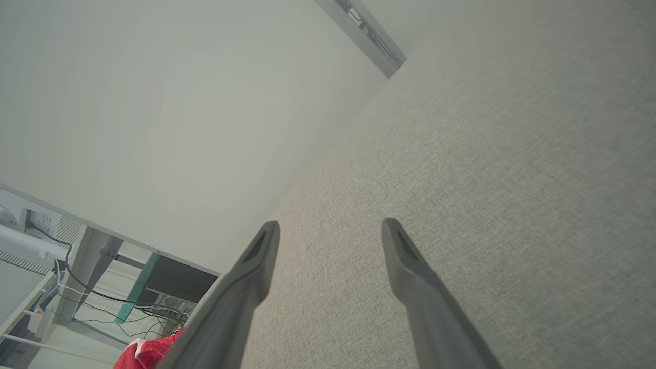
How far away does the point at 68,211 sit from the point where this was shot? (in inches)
That's 29.3 in.
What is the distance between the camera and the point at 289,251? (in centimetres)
The camera is 34.3 cm from the point at 289,251.
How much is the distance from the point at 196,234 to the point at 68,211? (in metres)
Roughly 0.375 m.
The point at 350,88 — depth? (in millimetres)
The point at 350,88 sits about 689 mm away.
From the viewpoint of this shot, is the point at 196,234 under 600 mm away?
no
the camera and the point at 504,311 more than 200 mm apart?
no
